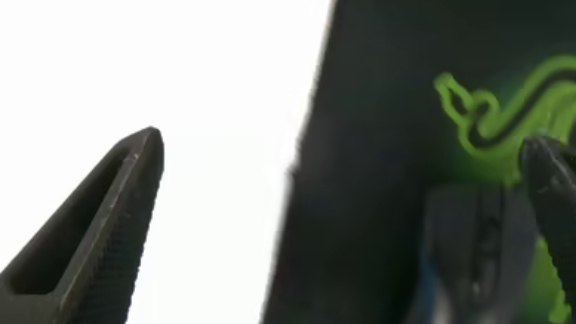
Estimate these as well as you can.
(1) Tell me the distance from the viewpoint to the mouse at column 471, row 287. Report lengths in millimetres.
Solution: 211
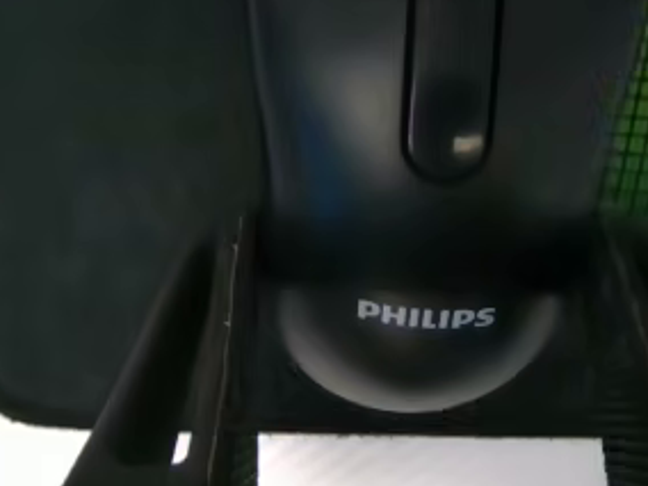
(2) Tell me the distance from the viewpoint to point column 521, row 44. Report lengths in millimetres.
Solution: 92
